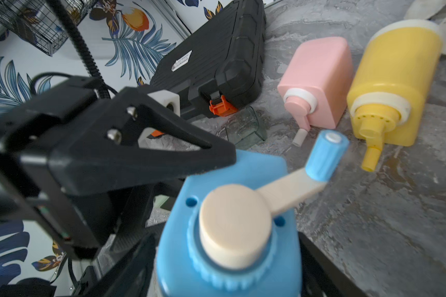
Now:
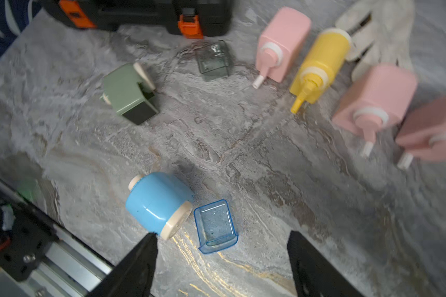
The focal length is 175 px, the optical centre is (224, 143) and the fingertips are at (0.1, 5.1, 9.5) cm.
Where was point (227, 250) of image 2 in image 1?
out of view
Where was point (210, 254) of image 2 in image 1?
out of view
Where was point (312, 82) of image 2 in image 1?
[372, 118]
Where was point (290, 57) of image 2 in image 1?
[327, 94]
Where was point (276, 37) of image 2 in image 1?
[297, 80]
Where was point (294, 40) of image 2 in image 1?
[324, 73]
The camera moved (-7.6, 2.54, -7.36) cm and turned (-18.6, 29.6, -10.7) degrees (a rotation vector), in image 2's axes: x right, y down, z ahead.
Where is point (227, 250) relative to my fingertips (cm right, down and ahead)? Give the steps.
Match in image 1: out of view, so can't triangulate
Depth by eye ≈ 25.7 cm
Right of the camera ≈ 0.5 cm
Down from the camera ≈ 14.7 cm
From the fingertips = (right, down, depth) - fingertips = (0.5, 14.7, 25.7) - (0.1, 5.1, 9.5) = (0.4, 9.6, 16.2) cm
Is that point where the fingertips would close? no
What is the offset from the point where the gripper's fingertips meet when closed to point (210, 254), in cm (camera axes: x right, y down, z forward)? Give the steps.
Match in image 1: out of view, so can't triangulate
Depth by eye ≈ 25.7 cm
Right of the camera ≈ -2.1 cm
Down from the camera ≈ 15.3 cm
From the fingertips = (right, down, depth) - fingertips = (-2.1, 15.3, 25.7) - (0.1, 5.1, 9.5) = (-2.2, 10.2, 16.2) cm
Is that point where the fingertips would close? no
